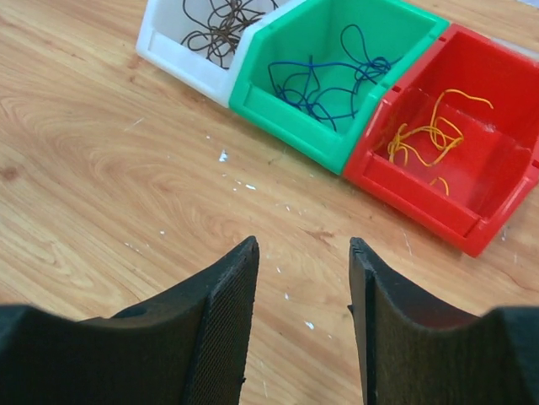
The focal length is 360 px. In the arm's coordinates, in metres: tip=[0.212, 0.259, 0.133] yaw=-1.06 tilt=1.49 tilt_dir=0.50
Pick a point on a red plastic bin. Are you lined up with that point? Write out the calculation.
Red plastic bin: at (489, 169)
Going straight down, the gripper lands at: (296, 332)
Gap right in the image ≈ 0.176 m
Gap up in the image ≈ 0.152 m
Image right, in the arm's axes = (cos(yaw), sin(yaw)) = (cos(-1.06), sin(-1.06)) = (0.489, -0.872)
Image up, in the arm's axes = (-sin(yaw), cos(yaw)) = (0.872, 0.489)
Move = gap right · image right + gap up · image up = 0.176 · (0.489, -0.872) + 0.152 · (0.872, 0.489) = (0.219, -0.079) m
New position = tip + move = (0.212, 0.259) + (0.219, -0.079) = (0.431, 0.180) m
Distance to move = √(0.219² + (-0.079)²) = 0.233 m
Lined up (within 0.02 m)? 0.233 ≥ 0.02, so no
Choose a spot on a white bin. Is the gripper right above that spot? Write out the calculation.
White bin: at (167, 24)
Going straight down, the gripper lands at: (296, 332)
Gap right in the image ≈ -0.139 m
Gap up in the image ≈ 0.270 m
Image right, in the arm's axes = (cos(yaw), sin(yaw)) = (cos(-1.06), sin(-1.06)) = (0.489, -0.872)
Image up, in the arm's axes = (-sin(yaw), cos(yaw)) = (0.872, 0.489)
Move = gap right · image right + gap up · image up = -0.139 · (0.489, -0.872) + 0.270 · (0.872, 0.489) = (0.167, 0.253) m
New position = tip + move = (0.212, 0.259) + (0.167, 0.253) = (0.379, 0.512) m
Distance to move = √(0.167² + 0.253²) = 0.303 m
Lined up (within 0.02 m)? 0.303 ≥ 0.02, so no
